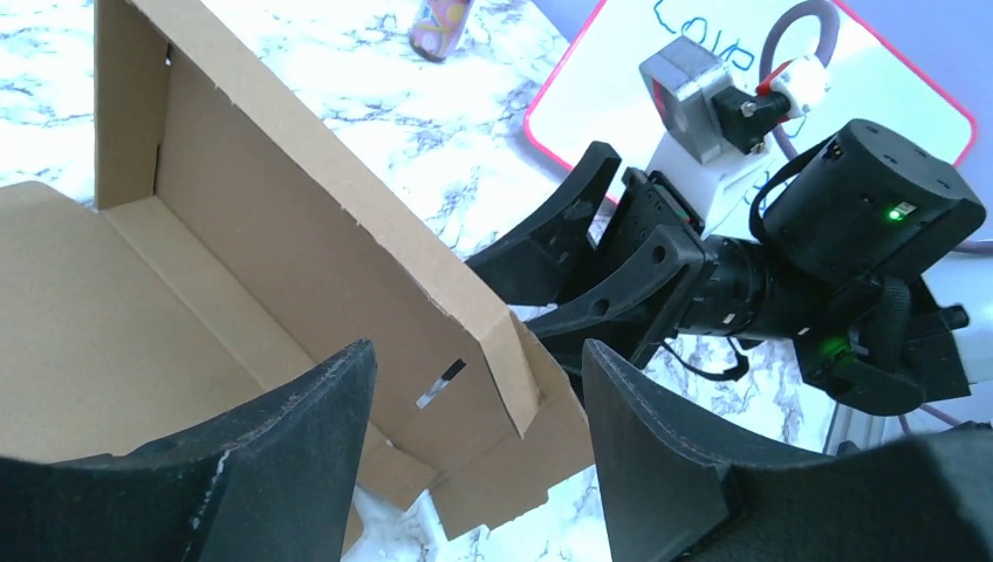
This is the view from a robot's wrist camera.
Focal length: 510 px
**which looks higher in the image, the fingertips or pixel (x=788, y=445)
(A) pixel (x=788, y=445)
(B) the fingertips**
B

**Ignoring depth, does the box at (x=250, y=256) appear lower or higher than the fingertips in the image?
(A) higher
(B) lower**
A

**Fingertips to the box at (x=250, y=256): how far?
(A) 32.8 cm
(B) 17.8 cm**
B

